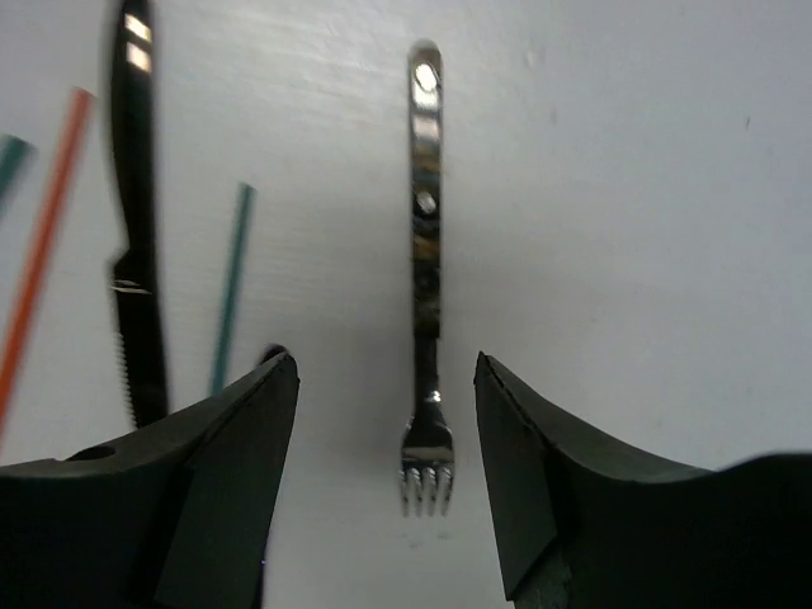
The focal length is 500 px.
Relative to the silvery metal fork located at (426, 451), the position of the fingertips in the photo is higher.
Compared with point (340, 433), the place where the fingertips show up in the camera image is higher.
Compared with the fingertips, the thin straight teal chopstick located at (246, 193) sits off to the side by 5.9 cm to the left.
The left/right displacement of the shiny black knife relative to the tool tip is 11.0 cm to the left.
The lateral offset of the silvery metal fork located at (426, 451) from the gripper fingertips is 1.6 cm to the right.
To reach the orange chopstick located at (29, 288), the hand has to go left.
